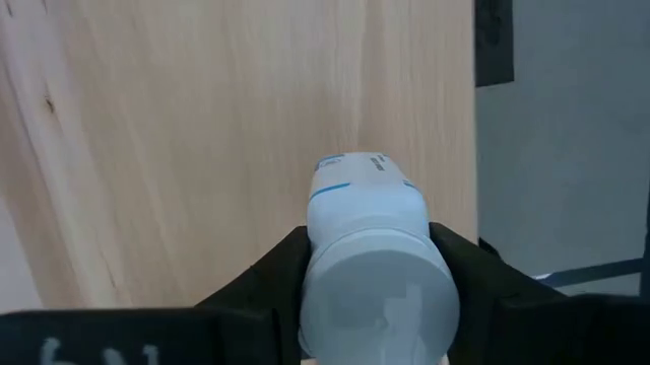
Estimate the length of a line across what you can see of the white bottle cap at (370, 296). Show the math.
Actual size ≈ 3.5 cm
Edge pixels: (304, 296), (457, 296)
Size in the image = 457 − 304 = 153 px
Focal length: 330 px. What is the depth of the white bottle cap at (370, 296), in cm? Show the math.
Depth = focal length × actual size ÷ size in the image = 330 × 3.5 ÷ 153 = 7.5 cm
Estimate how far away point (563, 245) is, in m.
1.187
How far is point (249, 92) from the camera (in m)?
0.159
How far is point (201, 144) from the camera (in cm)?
16.1
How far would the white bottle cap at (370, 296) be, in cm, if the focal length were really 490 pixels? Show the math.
Depth = focal length × actual size ÷ size in the image = 490 × 3.5 ÷ 153 = 11.2 cm
